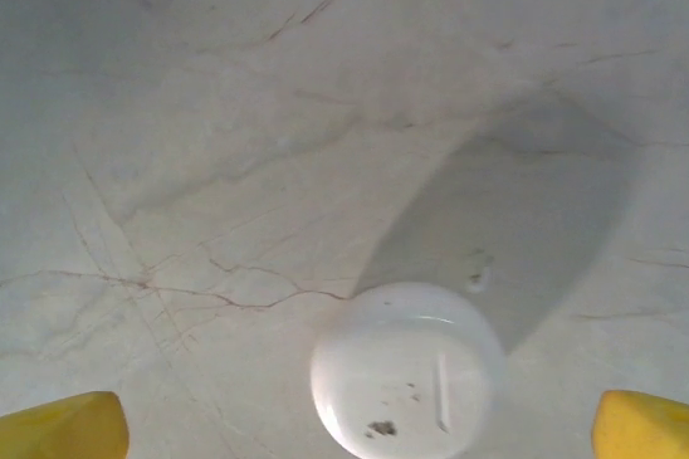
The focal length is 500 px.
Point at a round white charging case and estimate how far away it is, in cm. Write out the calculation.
Pixel: (406, 375)
Endpoints: (311, 376), (502, 376)
Apparent span = 502 - 311 = 191 px
True span ~ 4.9 cm
Distance = focal length * true span / apparent span = 500 * 4.9 / 191 = 12.8 cm
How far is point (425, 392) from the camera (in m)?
0.118
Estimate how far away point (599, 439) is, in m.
0.089
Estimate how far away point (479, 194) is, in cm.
12.9
